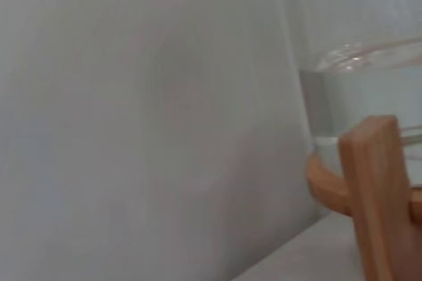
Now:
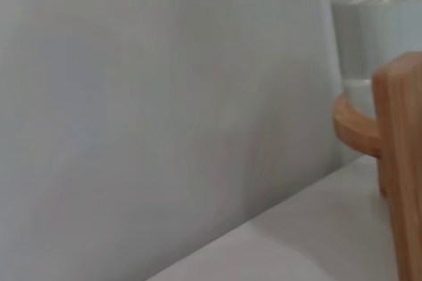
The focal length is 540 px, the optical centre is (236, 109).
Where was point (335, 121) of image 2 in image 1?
[308, 180]
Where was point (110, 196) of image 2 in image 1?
[90, 264]
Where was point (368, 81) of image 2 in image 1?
[335, 140]
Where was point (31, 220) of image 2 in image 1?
out of view
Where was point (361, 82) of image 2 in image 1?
[329, 140]
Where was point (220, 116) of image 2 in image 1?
[198, 176]
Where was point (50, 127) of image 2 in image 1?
[28, 199]
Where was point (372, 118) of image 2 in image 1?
[341, 177]
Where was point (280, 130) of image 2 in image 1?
[257, 186]
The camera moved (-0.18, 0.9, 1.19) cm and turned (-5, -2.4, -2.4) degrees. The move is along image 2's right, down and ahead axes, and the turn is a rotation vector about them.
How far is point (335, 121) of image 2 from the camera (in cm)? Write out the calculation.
Same point in image 1: (308, 180)
Lens distortion: small
With the camera's turn undone = (308, 180) rotated by (5, 2.4, 2.4) degrees = (328, 136)
Disparity in y = 136 - 121 = 15 px
Pixels from centre = 136 - 109 = 27 px
Depth = (focal length * move down - pixels from centre * move ahead) / disparity = (540 * 0.9 - 27 * 1.19) / 15 = (486 - 32.13) / 15 = 453.87 / 15 = 30.3 cm
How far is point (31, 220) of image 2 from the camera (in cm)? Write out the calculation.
Same point in image 1: out of view, so can't triangulate
Depth ≈ 32.9 cm
